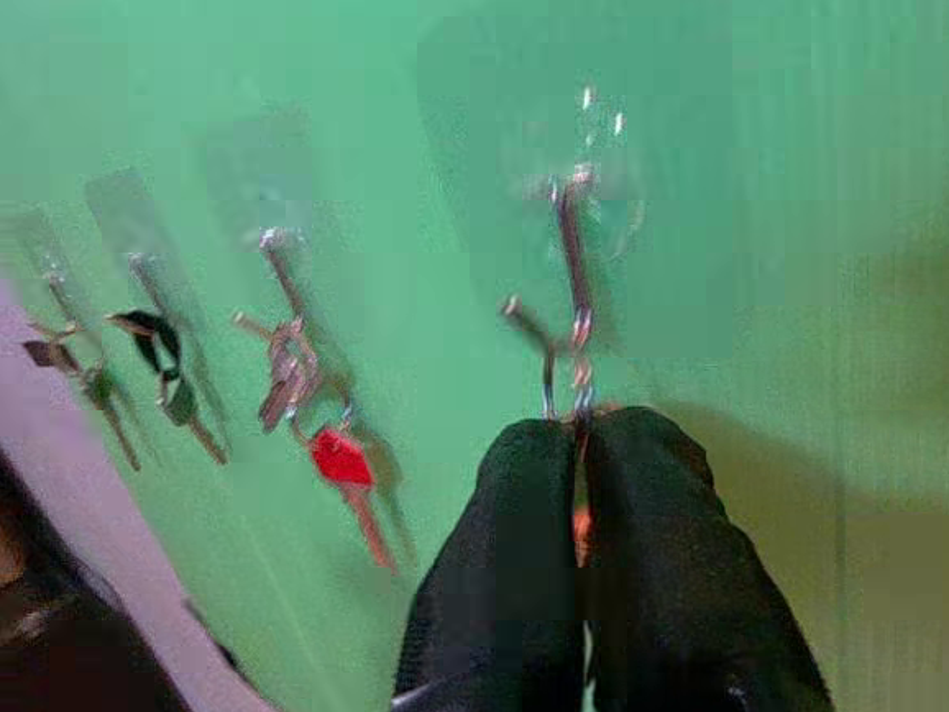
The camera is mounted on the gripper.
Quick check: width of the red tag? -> 0.8 inches
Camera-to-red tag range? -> 6.6 inches
